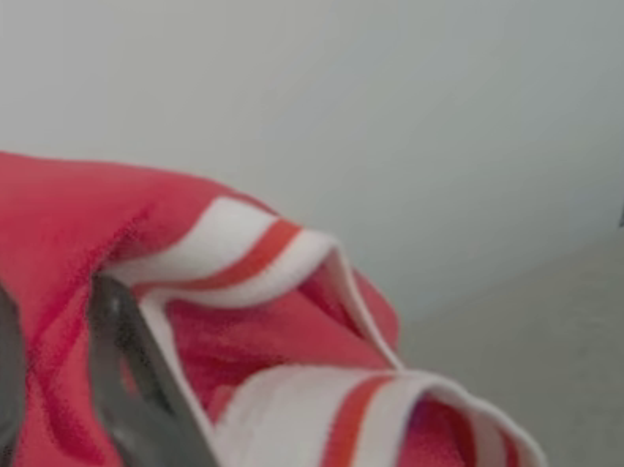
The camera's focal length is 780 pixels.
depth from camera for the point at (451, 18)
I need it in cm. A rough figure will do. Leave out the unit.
63
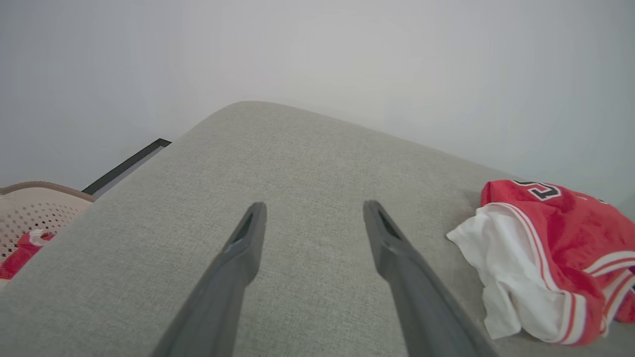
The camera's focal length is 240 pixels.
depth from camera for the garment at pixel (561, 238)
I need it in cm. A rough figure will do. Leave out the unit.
24
